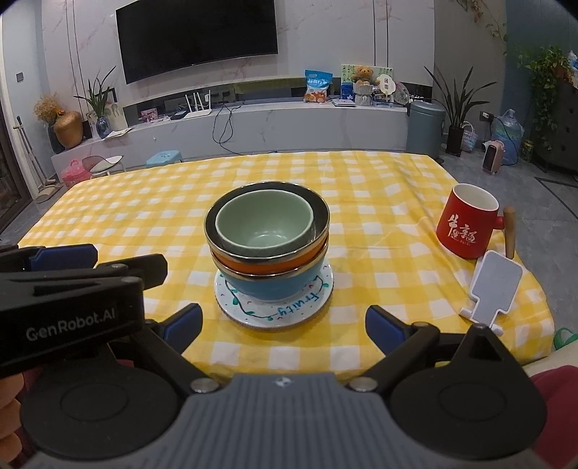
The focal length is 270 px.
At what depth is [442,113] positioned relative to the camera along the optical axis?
1342 mm

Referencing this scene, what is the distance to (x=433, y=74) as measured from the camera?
1525 millimetres

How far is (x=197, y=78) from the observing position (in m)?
1.713

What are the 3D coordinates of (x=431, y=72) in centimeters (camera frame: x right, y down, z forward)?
(110.7, -130.1, 153.2)

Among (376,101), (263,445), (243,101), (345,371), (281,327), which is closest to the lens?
(263,445)

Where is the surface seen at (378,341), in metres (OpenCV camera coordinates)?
(0.045, 0.047, 0.119)

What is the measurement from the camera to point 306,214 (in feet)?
0.905

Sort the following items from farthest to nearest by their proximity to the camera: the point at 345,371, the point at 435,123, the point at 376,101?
1. the point at 376,101
2. the point at 435,123
3. the point at 345,371

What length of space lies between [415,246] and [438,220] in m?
0.104

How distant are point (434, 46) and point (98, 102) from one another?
2754mm

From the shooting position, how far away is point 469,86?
1494mm

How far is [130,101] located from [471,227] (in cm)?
247.4

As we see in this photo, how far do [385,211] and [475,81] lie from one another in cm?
206.9

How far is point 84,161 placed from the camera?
4.661 ft

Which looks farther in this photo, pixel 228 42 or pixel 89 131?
pixel 89 131

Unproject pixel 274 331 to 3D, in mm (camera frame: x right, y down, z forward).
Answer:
(-13, 98, 289)

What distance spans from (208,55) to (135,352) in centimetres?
206.4

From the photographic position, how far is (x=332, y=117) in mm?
1659

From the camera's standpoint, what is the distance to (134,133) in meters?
1.738

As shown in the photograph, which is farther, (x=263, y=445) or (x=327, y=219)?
(x=327, y=219)

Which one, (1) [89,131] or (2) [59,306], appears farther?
(1) [89,131]

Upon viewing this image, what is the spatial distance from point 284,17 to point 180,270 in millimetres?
1912

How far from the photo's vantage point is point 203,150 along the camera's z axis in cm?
183.4
